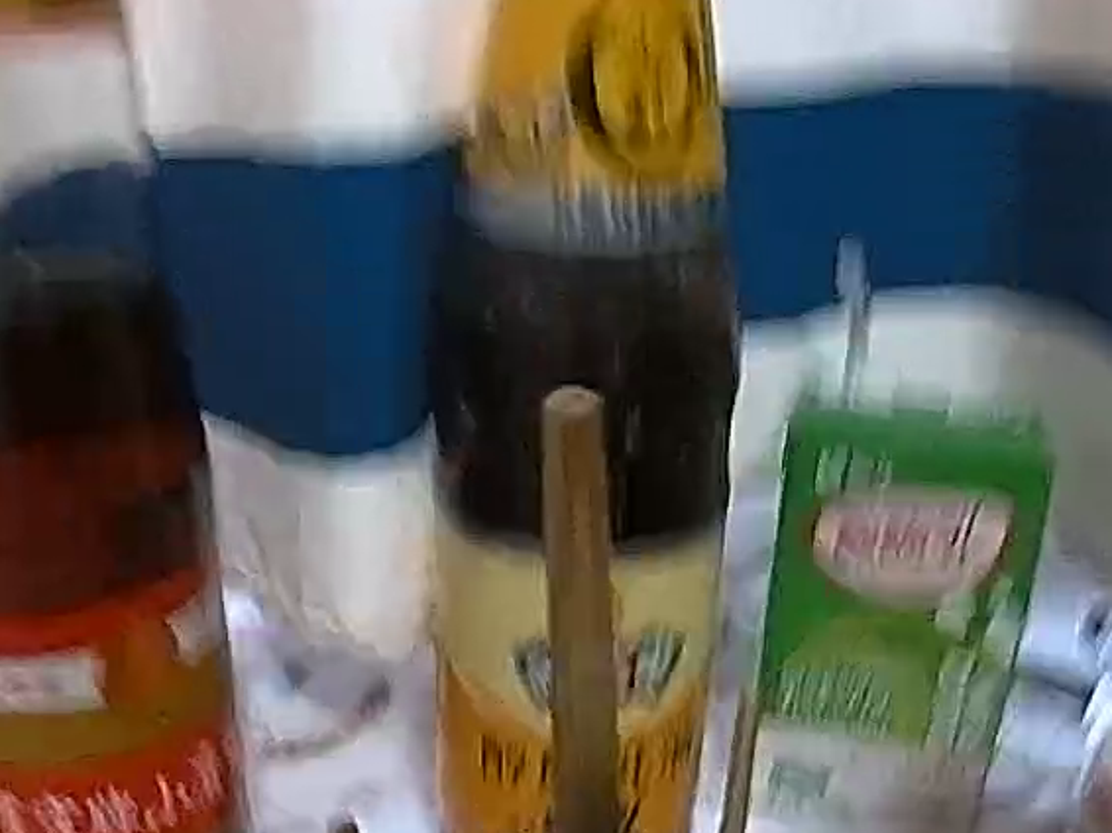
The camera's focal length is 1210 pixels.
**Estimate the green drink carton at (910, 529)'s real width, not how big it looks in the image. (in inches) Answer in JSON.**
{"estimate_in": 2.5}

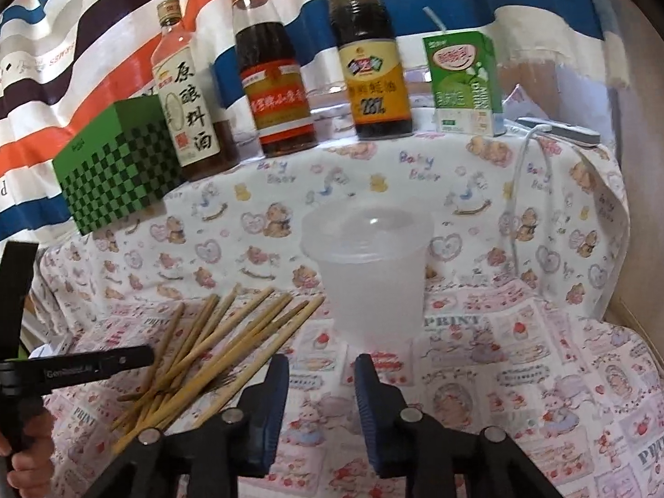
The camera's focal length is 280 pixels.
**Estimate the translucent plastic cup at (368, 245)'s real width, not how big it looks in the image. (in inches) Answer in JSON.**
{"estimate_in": 2.9}

